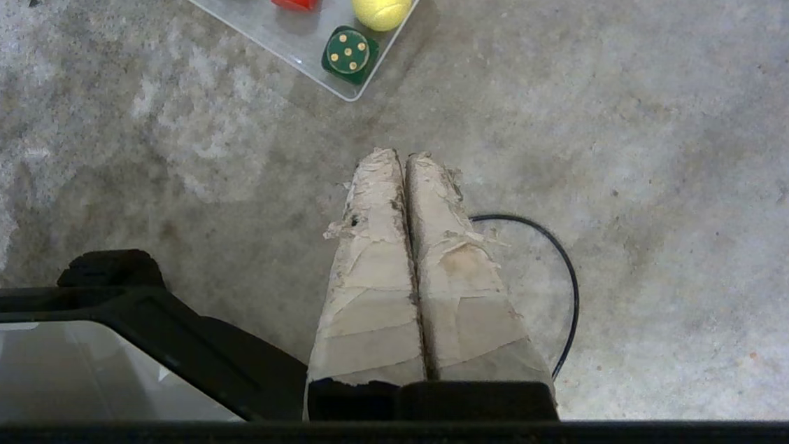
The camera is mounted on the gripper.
I need the width of the green die. -> ~5.7 centimetres
Estimate depth: the green die. -> ~48.9 centimetres
